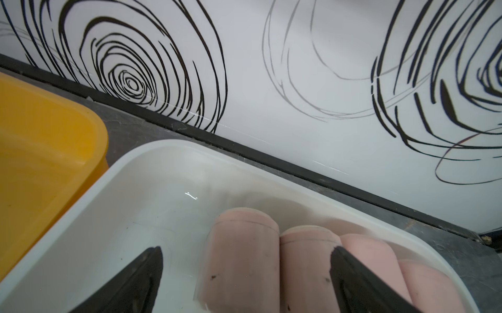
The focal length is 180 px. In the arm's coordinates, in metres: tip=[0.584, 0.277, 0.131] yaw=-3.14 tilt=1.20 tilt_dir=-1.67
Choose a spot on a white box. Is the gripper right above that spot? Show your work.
White box: pixel (168, 142)
Spot straight below the gripper: (237, 265)
Offset right in the picture ≈ -0.070 m
Offset up in the picture ≈ 0.094 m
Picture right, in the arm's axes = (cos(yaw), sin(yaw)) = (cos(-3.14), sin(-3.14)) = (-1.000, -0.002)
Picture up, in the arm's axes = (-sin(yaw), cos(yaw)) = (0.002, -1.000)
Move = offset right × picture right + offset up × picture up = -0.070 × (-1.000, -0.002) + 0.094 × (0.002, -1.000) = (0.070, -0.094) m
New position = tip + move = (0.584, 0.277) + (0.070, -0.094) = (0.654, 0.183) m
Length of the move = √(0.070² + (-0.094)²) = 0.117 m
Lined up (within 0.02 m)? 0.117 ≥ 0.02, so no
